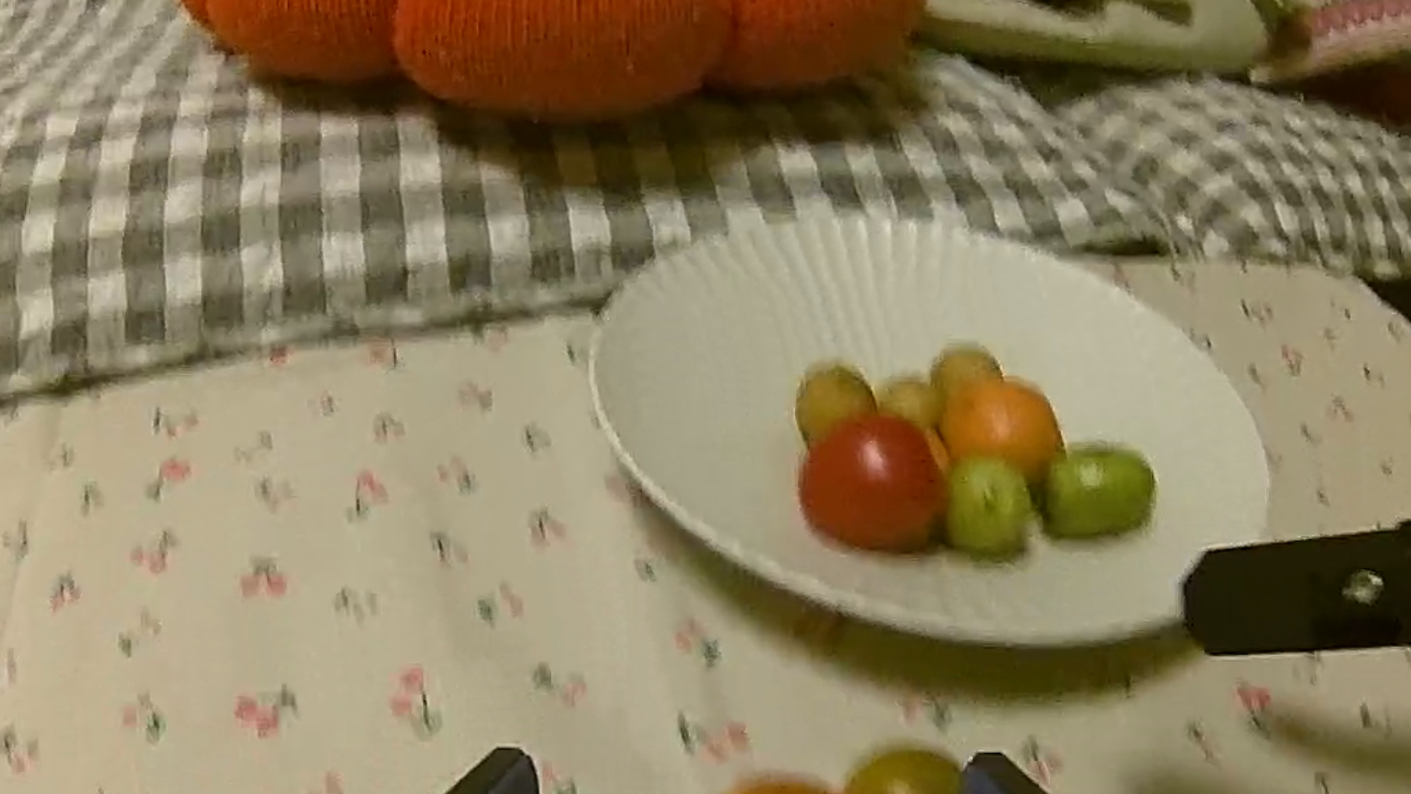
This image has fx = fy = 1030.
Query: What's the minimum gripper opening that fits around the red tomato near [874, 490] in meters? Leave out the unit.
Result: 0.04
Query: Taking depth into account, what's the distance between the red tomato near [874, 490] and the white ribbed plate near [706, 346] in meters? Leave out the unit.
Result: 0.10
Query: I want to know how far the red tomato near [874, 490] is from the camera. (Unit: meters) Leave out the unit.
Result: 0.27
